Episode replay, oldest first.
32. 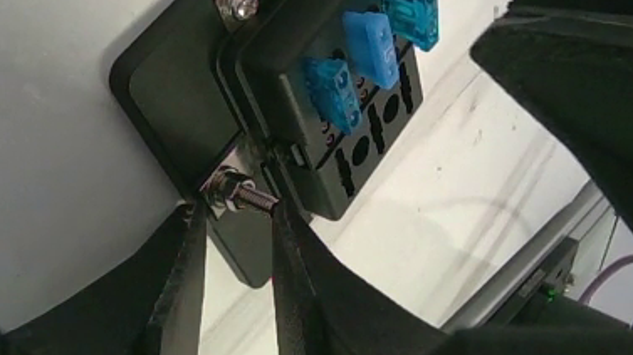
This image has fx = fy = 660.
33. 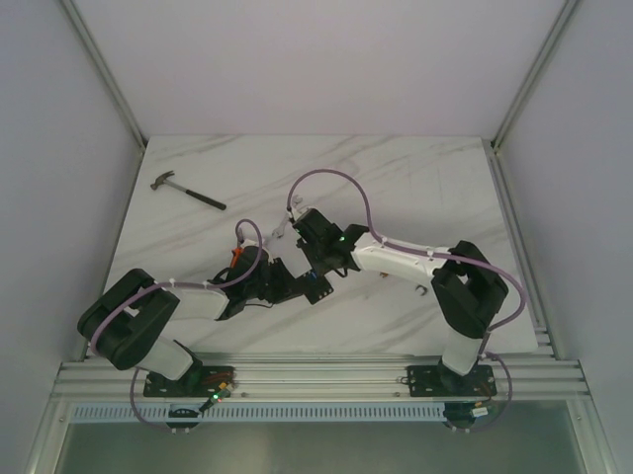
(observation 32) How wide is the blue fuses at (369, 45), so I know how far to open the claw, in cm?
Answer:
1.0
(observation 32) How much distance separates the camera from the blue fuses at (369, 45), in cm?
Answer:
14.2
